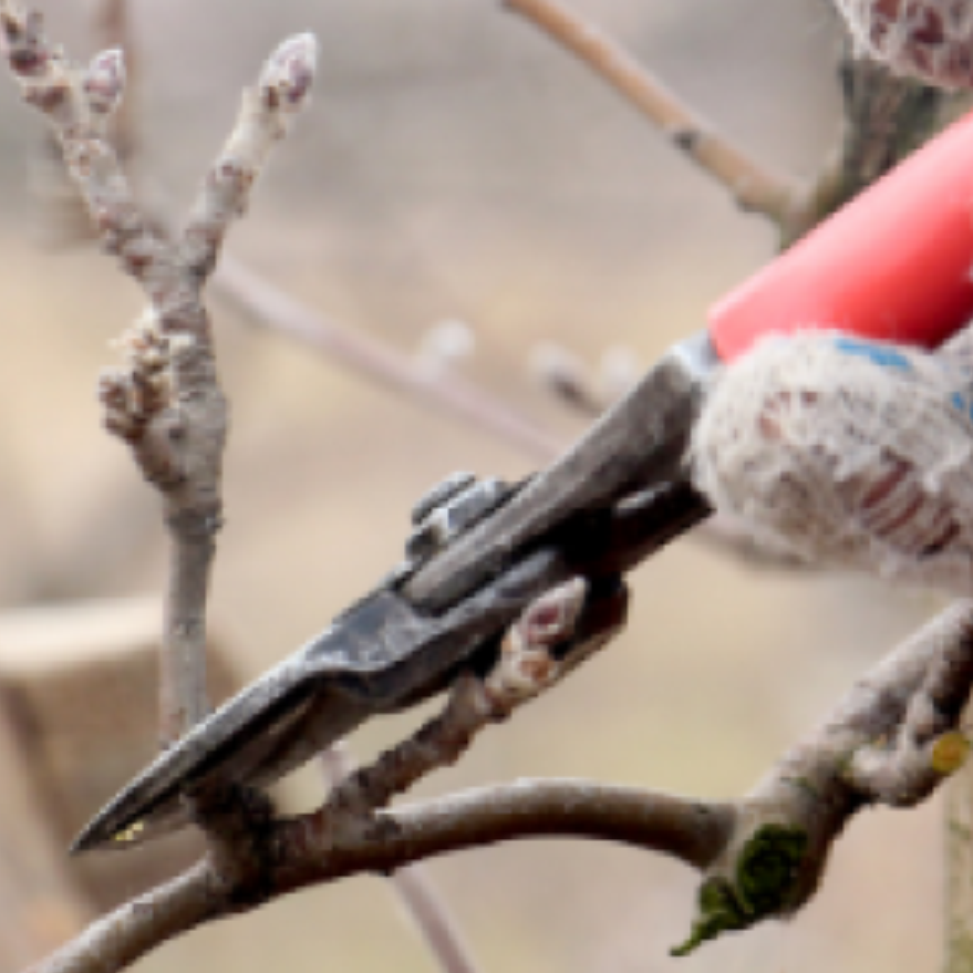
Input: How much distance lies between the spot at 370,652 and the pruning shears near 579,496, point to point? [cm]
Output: approximately 2.9 cm
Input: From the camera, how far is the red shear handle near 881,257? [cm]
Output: approximately 29.7 cm
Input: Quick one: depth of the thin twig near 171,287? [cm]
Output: approximately 31.8 cm
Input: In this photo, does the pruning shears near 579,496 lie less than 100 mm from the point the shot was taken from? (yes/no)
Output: no
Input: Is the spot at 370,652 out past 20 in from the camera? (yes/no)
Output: no
